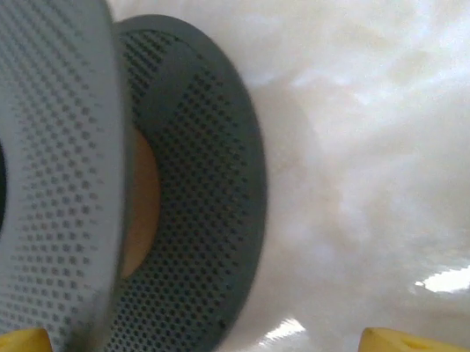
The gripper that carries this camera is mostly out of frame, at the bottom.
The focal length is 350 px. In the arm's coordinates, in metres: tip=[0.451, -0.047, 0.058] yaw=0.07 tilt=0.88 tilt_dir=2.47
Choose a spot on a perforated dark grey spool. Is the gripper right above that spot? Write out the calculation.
Perforated dark grey spool: pixel (179, 305)
Going straight down, the gripper lands at: (283, 320)
Offset right in the picture ~ -0.050 m
Offset up in the picture ~ 0.000 m
Picture right, in the arm's axes = (cos(yaw), sin(yaw)) = (cos(0.07), sin(0.07)) = (0.998, 0.070)
Picture up, in the arm's axes = (-sin(yaw), cos(yaw)) = (-0.070, 0.998)
Move = offset right * picture right + offset up * picture up = -0.050 * (0.998, 0.070) + 0.000 * (-0.070, 0.998) = (-0.050, -0.004) m
Goal = tip + move = (0.451, -0.047) + (-0.050, -0.004) = (0.401, -0.051) m
Length of the move = sqrt((-0.050)**2 + (-0.004)**2) = 0.050 m
Lined up (within 0.02 m)? 0.050 >= 0.02, so no
